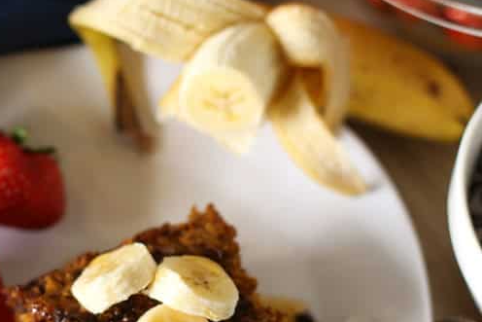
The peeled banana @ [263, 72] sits 549 mm from the camera.
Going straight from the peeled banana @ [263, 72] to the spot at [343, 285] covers 81 mm.
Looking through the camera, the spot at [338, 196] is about 564 mm away.
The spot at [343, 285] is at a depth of 552 mm.
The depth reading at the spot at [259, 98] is 547 mm.
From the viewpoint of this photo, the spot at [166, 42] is 550 mm away.
